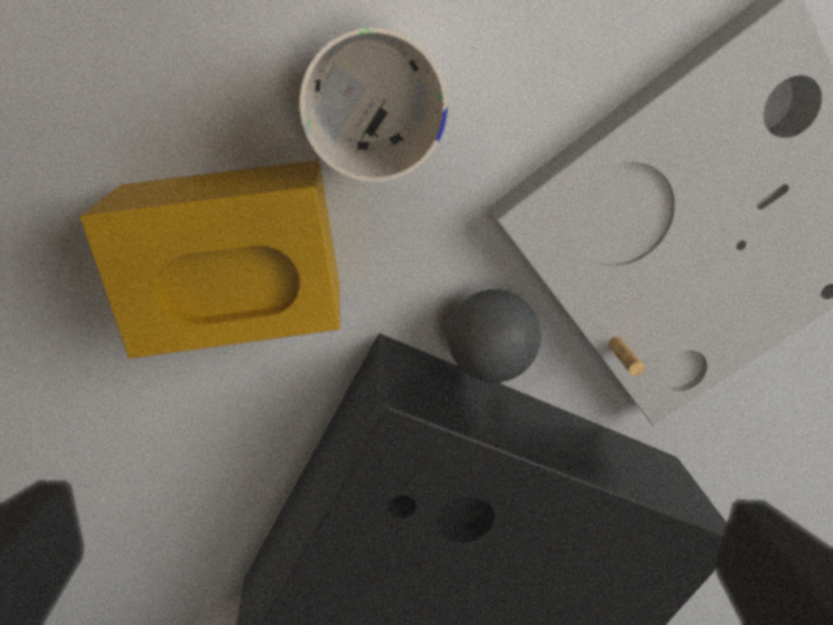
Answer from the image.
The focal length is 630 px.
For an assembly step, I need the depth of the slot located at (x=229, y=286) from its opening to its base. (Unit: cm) 0.8cm.
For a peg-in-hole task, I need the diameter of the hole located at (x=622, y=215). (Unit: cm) 4.7cm.
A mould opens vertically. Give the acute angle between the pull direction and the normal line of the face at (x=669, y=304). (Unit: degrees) 0°.
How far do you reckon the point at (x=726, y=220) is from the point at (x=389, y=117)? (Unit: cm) 15.5cm.
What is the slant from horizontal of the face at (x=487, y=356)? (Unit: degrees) 20°.
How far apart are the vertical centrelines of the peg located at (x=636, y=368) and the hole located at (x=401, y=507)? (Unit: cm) 11.7cm.
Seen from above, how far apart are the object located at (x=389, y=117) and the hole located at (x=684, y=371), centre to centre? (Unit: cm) 20.0cm.
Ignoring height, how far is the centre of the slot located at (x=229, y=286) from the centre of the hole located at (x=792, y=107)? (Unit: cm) 23.8cm.
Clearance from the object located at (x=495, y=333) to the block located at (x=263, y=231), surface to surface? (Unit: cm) 5.0cm.
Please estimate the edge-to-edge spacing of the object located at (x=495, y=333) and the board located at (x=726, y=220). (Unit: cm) 1.1cm.
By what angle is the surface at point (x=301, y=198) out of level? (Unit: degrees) 0°.
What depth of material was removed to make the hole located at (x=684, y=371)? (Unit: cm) 0.5cm.
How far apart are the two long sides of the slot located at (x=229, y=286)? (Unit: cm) 2.9cm.
